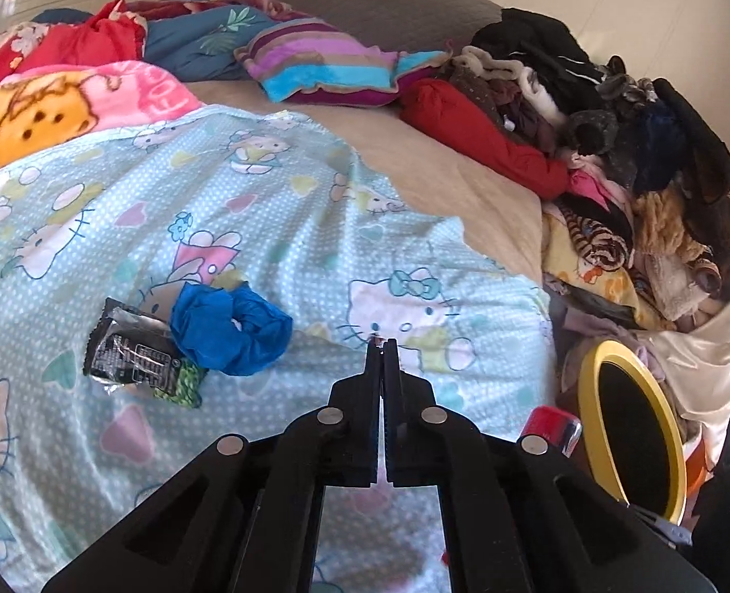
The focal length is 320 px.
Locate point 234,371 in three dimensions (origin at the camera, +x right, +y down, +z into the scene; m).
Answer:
(-0.069, 0.040, 0.155)

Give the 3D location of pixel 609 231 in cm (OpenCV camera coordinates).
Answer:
(68.6, -17.3, 68.5)

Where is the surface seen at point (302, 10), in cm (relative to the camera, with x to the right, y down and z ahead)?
(-32.9, -140.2, 106.6)

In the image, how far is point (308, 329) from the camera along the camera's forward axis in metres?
0.22

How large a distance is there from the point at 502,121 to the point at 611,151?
341 mm

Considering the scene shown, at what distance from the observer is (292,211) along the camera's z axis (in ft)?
0.91

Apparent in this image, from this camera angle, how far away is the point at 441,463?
6.7cm

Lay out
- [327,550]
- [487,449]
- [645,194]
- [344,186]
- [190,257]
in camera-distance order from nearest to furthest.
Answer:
[487,449]
[327,550]
[190,257]
[344,186]
[645,194]

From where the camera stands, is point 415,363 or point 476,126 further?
point 476,126

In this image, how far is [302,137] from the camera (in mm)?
419

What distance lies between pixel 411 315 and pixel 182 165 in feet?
0.86

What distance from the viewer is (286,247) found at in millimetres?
246

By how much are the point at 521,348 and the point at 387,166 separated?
334mm

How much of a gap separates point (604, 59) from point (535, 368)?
5.452ft

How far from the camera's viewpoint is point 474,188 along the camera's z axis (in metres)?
0.56

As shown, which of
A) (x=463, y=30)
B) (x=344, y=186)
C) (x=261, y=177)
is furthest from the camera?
(x=463, y=30)

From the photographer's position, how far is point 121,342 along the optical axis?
13.2cm

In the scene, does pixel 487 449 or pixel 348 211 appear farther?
pixel 348 211

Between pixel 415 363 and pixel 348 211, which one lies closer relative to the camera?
pixel 415 363

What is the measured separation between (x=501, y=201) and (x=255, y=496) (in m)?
0.63

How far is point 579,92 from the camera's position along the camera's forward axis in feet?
2.07

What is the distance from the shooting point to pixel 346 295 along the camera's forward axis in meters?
0.25

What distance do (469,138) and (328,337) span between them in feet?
2.19
